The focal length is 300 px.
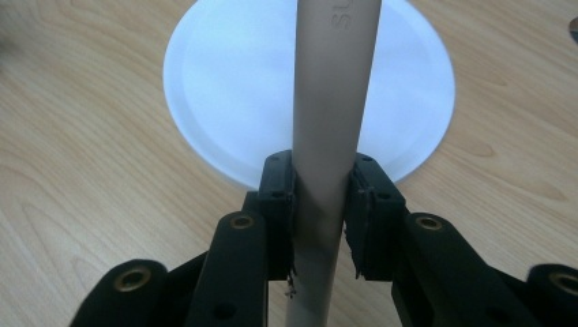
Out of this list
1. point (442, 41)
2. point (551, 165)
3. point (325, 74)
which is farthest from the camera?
point (442, 41)

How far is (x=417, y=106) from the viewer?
8.03 inches

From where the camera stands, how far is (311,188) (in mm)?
86

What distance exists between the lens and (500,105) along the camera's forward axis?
0.220m

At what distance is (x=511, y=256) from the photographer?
17.6 centimetres

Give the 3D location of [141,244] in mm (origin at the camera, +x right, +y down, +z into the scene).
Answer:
(-85, 47, 171)

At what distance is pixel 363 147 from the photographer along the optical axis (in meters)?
0.190

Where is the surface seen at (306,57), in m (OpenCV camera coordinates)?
(0.004, -0.025, 0.070)

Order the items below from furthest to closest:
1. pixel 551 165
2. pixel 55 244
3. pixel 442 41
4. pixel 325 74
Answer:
1. pixel 442 41
2. pixel 551 165
3. pixel 55 244
4. pixel 325 74

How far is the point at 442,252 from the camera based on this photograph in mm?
60

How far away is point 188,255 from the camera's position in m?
0.170

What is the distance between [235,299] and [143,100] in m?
0.198

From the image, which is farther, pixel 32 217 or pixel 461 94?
pixel 461 94

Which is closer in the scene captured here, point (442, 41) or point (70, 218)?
point (70, 218)

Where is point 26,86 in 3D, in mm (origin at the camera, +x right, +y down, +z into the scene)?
(-187, -55, 211)

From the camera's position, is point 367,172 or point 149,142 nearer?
point 367,172

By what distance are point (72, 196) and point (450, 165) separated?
0.797 ft

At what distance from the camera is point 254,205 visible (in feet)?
0.258

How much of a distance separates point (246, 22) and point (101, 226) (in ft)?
0.574

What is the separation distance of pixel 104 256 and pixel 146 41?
0.162 metres

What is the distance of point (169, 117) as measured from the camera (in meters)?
0.205

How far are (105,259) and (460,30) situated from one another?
12.24 inches

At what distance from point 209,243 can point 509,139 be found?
0.216 metres
